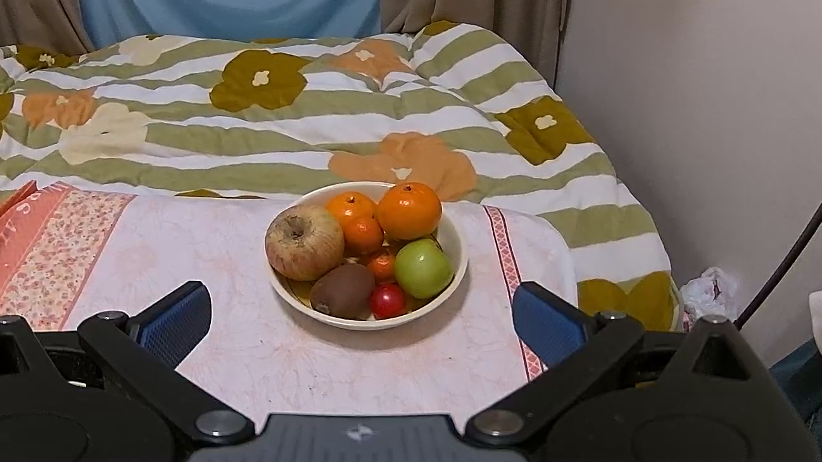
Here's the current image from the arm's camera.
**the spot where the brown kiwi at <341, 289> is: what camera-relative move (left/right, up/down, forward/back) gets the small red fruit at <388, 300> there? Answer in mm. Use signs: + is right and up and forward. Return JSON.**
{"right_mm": -41, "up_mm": 11, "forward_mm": -5}

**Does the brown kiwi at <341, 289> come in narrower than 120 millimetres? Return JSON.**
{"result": true}

